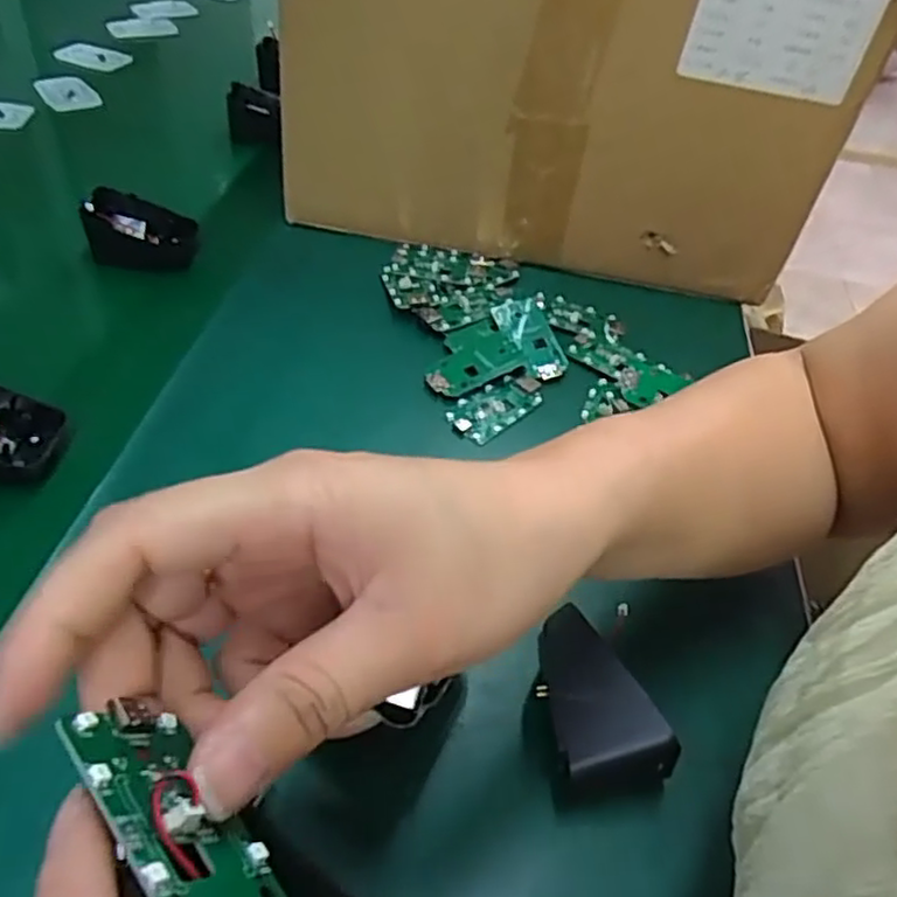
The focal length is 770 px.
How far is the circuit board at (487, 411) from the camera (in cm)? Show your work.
Opposite edges: (456, 433), (534, 379)
True size ≈ 5.5 cm
Size in pixels = √((534 - 456)² + (433 - 379)²) = 95 px
Distance = focal length · true size / size in pixels = 770 · 5.5 / 95 = 44.6 cm
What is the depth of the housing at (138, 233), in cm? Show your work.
Opposite edges: (81, 221), (198, 244)
True size ≈ 8.1 cm
Size in pixels = √((198 - 81)² + (244 - 221)²) = 119 px
Distance = focal length · true size / size in pixels = 770 · 8.1 / 119 = 52.4 cm
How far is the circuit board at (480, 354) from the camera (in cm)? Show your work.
Opposite edges: (425, 384), (512, 342)
True size ≈ 5.9 cm
Size in pixels = √((512 - 425)² + (384 - 342)²) = 97 px
Distance = focal length · true size / size in pixels = 770 · 5.9 / 97 = 46.8 cm
